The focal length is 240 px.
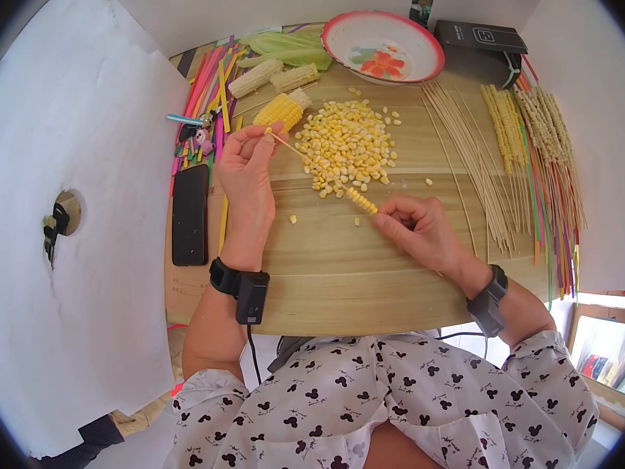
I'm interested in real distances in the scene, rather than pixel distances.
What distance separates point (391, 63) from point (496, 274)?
1.286 feet

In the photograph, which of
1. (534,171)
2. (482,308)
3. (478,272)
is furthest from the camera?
(534,171)

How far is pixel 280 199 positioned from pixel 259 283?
0.465 ft

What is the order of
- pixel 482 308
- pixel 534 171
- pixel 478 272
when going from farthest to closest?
1. pixel 534 171
2. pixel 478 272
3. pixel 482 308

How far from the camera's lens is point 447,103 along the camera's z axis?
0.323 meters

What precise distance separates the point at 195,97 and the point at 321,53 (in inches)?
9.92

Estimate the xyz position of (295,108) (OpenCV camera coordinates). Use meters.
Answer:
(-0.026, -0.182, 0.313)

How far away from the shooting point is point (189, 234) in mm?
341

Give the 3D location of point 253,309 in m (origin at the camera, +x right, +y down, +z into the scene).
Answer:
(-0.066, 0.085, 0.257)

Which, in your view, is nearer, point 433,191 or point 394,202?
point 394,202

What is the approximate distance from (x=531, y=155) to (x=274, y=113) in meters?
0.467

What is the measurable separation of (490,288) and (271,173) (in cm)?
35.0

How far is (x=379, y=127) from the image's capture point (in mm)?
321

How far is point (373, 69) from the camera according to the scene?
34.1 centimetres

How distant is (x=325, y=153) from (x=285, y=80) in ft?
0.498

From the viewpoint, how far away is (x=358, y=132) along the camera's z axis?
31.8 centimetres

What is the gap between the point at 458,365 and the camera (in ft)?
0.723

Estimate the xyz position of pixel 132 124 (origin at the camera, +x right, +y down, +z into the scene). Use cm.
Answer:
(-27.3, -16.5, 25.7)

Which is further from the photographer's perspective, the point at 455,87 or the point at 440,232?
the point at 455,87

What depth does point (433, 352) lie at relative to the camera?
0.827 feet

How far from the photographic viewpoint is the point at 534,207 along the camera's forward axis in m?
0.277

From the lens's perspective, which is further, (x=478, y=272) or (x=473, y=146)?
(x=473, y=146)

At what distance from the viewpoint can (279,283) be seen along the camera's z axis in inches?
13.03
